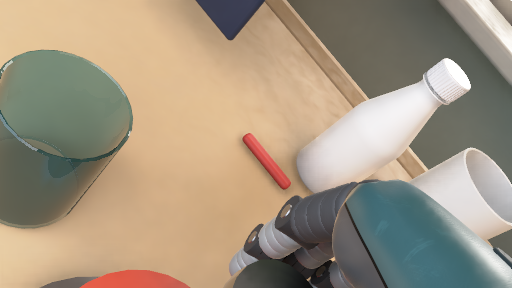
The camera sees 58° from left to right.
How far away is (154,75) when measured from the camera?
0.390m

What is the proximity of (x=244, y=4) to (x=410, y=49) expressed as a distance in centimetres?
80.0

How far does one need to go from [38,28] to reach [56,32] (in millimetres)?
13

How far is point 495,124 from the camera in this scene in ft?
3.376

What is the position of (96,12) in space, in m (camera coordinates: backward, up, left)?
(-0.389, 0.110, 0.133)

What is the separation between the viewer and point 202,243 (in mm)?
329

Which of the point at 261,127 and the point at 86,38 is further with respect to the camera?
the point at 261,127

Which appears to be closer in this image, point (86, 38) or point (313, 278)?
point (313, 278)

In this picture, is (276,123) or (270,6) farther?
(270,6)

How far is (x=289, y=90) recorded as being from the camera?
49.7 cm

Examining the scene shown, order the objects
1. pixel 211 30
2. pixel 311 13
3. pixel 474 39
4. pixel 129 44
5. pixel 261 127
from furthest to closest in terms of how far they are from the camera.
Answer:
1. pixel 311 13
2. pixel 474 39
3. pixel 211 30
4. pixel 261 127
5. pixel 129 44

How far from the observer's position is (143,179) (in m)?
0.329

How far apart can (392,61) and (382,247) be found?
105.5 cm

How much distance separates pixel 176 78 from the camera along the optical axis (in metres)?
0.403

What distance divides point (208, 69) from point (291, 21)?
0.186 meters

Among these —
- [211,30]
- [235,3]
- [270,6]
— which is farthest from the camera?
[270,6]

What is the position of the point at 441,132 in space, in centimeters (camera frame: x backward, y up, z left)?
(-110.0, 2.7, -43.9)

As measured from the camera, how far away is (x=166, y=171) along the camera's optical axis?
34.4cm

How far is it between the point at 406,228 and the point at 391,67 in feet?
3.466

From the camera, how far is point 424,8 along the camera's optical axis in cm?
101.7

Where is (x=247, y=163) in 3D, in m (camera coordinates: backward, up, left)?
(-0.400, -0.017, 0.007)

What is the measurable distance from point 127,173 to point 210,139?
86mm

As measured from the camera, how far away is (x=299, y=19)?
596 mm
